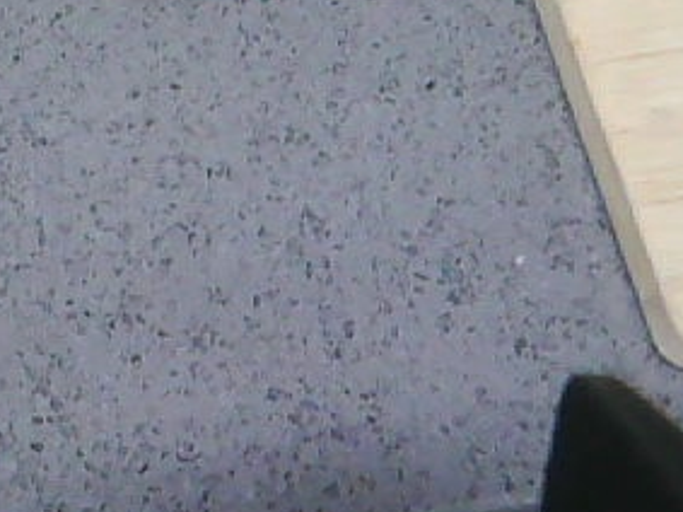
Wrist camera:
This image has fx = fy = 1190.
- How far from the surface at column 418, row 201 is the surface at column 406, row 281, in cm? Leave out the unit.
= 2.3
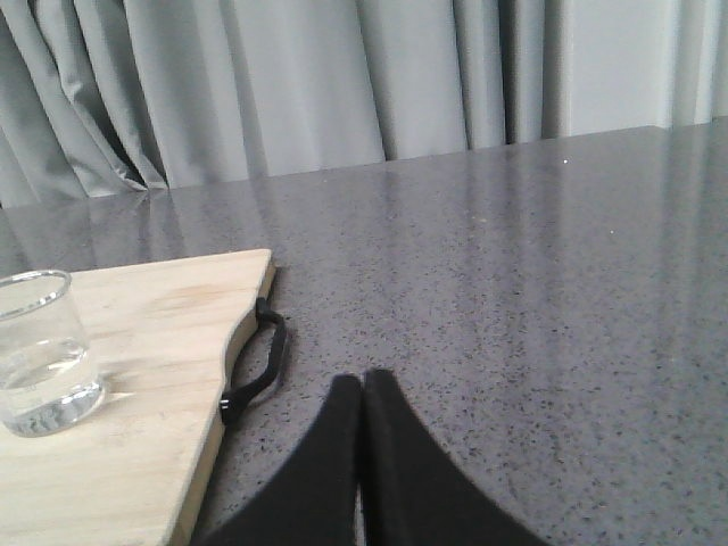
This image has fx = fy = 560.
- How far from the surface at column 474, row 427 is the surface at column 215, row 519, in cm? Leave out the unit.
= 11.2
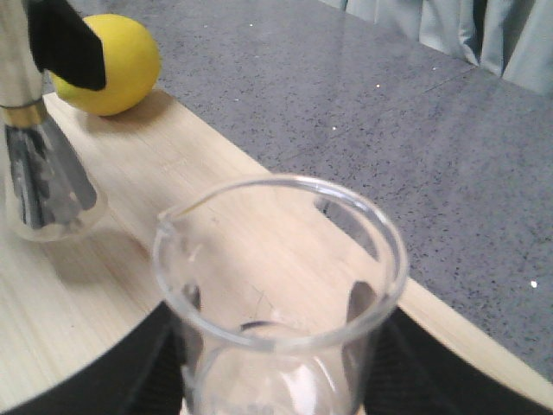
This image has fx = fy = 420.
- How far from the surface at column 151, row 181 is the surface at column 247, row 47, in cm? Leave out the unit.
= 26.4
